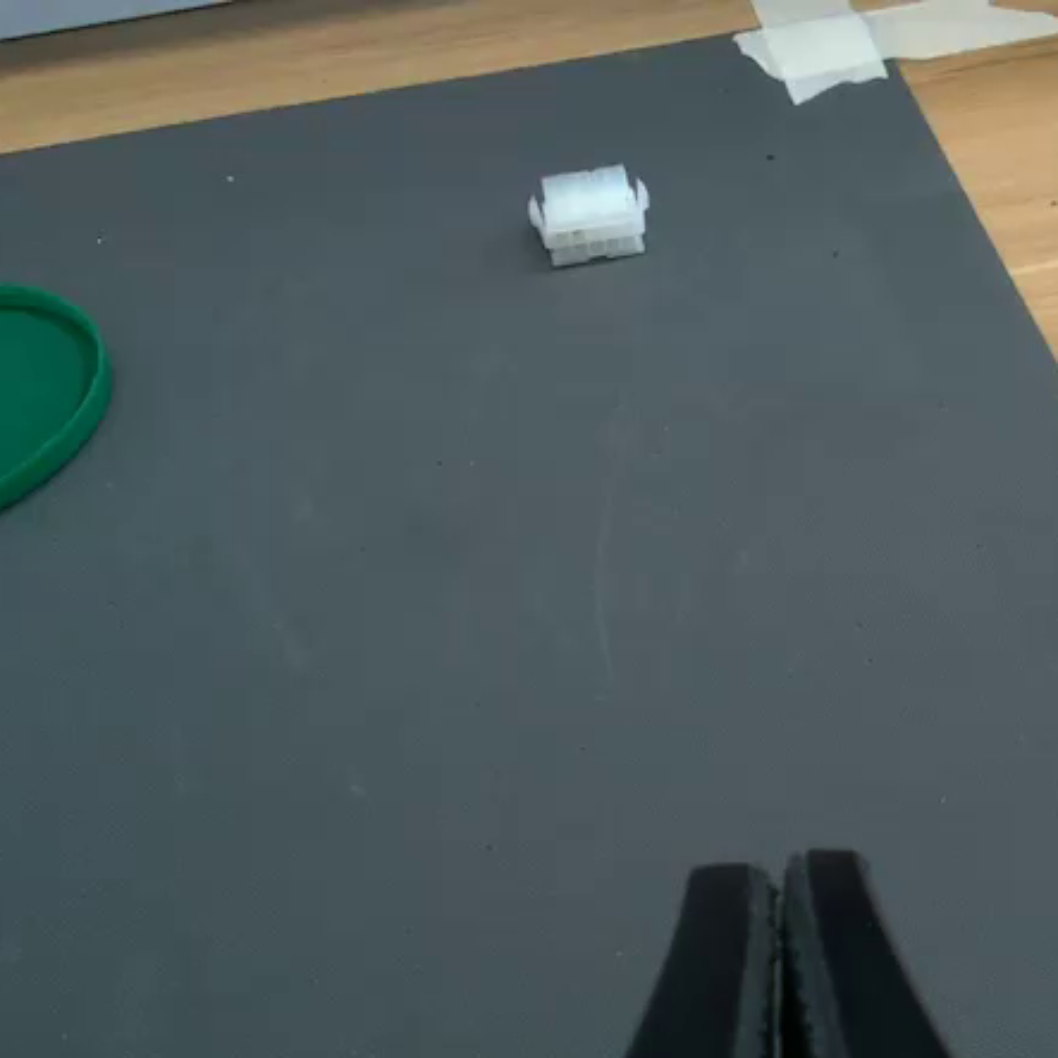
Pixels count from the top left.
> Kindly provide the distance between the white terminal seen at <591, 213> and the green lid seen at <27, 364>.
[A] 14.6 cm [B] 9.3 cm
A
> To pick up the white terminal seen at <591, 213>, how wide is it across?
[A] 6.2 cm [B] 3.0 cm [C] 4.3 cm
B
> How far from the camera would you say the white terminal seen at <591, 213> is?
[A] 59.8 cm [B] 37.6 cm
B
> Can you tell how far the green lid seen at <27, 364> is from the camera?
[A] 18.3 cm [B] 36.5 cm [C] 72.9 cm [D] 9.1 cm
B
